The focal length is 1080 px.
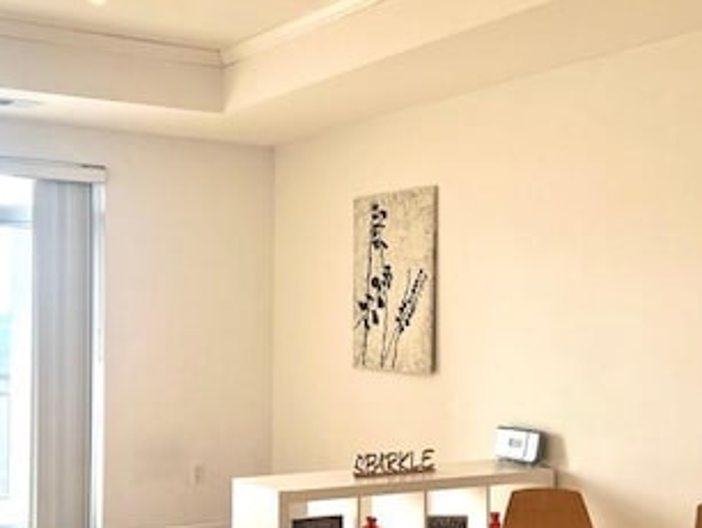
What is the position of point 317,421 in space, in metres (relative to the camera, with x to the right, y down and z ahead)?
(-0.21, 0.97, 6.64)

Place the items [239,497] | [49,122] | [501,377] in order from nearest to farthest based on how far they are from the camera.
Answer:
[239,497] → [501,377] → [49,122]

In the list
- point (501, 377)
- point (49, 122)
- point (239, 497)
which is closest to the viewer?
point (239, 497)

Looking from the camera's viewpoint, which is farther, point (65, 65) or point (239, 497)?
point (65, 65)

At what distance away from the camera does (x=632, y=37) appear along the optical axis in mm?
4525

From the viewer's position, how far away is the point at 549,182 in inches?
200

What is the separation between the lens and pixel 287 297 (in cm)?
697

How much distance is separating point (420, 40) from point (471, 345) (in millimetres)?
1626

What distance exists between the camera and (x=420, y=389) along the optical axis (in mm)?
5775

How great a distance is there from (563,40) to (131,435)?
355cm

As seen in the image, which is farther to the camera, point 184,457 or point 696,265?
point 184,457

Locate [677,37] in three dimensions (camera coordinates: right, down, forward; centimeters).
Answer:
(130, -90, 451)

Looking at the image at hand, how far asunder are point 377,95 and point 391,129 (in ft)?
1.54

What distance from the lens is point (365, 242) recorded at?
6.21 meters

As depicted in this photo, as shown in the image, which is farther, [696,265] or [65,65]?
[65,65]

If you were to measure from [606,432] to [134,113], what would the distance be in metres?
3.07

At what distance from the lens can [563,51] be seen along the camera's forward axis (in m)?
4.73

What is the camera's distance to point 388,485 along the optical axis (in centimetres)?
436

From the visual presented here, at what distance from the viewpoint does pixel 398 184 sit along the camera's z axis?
5.97 meters

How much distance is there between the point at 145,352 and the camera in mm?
6588

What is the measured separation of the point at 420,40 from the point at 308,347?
2.65 meters

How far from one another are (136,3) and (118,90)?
0.72 m

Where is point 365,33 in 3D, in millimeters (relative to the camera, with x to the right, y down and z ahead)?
(60, -1033, 4950)
